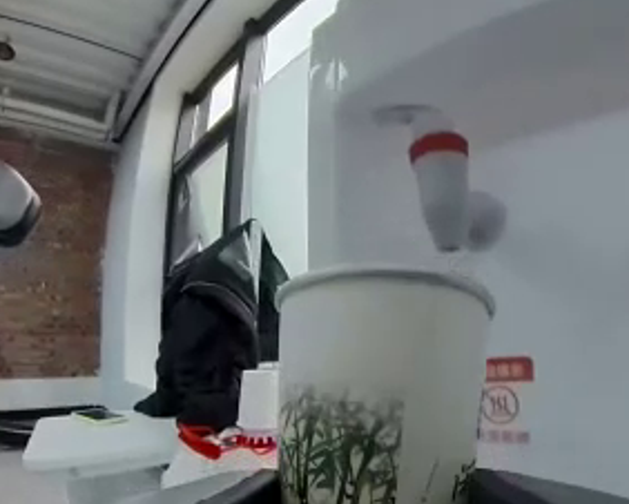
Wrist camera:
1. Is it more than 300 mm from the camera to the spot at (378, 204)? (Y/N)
N
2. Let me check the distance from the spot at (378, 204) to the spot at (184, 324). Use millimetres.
559
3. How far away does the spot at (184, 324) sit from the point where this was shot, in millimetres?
634
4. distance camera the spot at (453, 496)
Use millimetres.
65
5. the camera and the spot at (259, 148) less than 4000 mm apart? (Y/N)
Y
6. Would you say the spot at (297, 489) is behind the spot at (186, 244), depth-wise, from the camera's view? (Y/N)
N
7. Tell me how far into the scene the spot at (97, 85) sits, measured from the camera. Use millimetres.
2846
